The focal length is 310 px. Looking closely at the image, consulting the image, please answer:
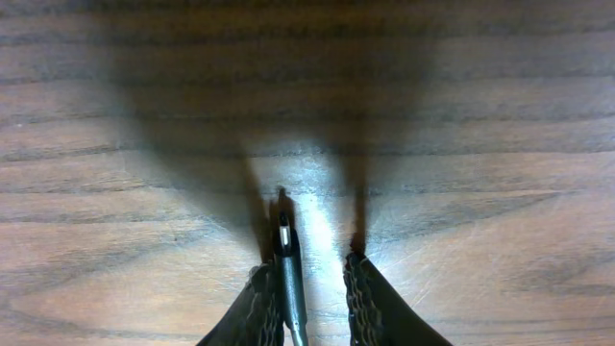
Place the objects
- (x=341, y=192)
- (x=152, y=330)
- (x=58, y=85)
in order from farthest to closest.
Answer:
(x=152, y=330)
(x=341, y=192)
(x=58, y=85)

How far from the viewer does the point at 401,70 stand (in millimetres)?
57

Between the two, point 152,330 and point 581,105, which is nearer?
point 581,105

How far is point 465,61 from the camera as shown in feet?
0.18

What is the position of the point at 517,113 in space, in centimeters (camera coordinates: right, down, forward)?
(4.3, -1.2, 6.2)

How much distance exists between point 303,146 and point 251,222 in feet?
0.09

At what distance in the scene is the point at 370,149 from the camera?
0.07 m

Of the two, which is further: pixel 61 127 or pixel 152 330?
pixel 152 330

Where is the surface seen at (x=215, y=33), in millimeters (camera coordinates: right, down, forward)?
(-15, -23, 52)

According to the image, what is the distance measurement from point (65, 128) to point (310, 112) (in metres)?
0.05

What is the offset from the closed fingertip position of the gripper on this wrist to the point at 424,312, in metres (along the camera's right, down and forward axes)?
(0.046, 0.019, 0.023)

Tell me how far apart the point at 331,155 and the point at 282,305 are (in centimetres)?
5.3

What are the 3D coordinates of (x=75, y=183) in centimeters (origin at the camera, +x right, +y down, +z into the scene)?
(-5.3, 0.3, 7.1)

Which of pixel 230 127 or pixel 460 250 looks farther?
pixel 460 250

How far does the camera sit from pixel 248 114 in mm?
62

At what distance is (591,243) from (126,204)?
0.13 meters

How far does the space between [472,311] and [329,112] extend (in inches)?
4.13

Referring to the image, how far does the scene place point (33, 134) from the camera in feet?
0.20

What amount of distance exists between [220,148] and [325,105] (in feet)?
0.08

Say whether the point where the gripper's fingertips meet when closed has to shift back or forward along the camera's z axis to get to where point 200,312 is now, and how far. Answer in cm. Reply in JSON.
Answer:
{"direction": "forward", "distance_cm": 1.7}

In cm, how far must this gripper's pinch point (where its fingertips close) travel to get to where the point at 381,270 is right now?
2.5

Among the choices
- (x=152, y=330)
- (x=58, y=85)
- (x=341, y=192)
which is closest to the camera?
(x=58, y=85)

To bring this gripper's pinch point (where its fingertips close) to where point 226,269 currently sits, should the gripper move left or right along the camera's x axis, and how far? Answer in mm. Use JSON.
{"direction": "left", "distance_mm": 24}

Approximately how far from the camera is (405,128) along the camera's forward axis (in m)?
0.06

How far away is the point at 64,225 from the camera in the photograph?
8.0 centimetres

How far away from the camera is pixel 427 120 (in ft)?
0.21

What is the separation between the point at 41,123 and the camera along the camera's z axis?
2.39 inches
